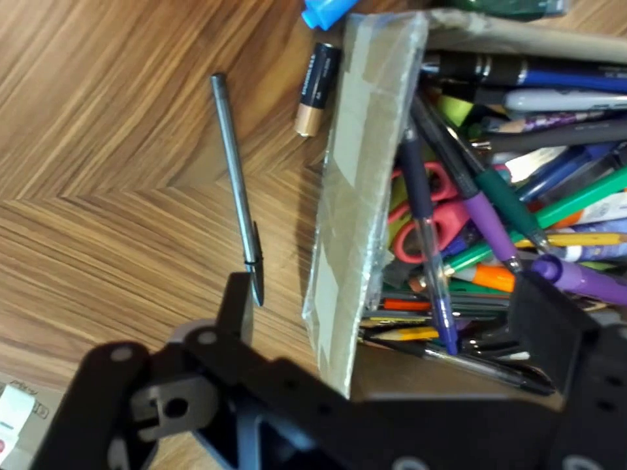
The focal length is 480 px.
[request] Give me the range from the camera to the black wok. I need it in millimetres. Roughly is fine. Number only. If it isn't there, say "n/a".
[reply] n/a
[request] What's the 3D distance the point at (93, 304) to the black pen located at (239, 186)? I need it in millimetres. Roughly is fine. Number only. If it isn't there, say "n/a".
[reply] 125
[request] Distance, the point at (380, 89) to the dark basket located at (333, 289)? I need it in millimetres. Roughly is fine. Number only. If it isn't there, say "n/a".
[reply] n/a
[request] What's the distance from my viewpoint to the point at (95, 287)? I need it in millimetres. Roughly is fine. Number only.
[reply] 298
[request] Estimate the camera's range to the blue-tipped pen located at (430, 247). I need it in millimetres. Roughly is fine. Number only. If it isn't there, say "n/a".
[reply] 252
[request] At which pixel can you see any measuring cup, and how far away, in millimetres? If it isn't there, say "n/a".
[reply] n/a
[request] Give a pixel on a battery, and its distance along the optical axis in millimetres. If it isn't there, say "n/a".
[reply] (317, 87), 259 mm
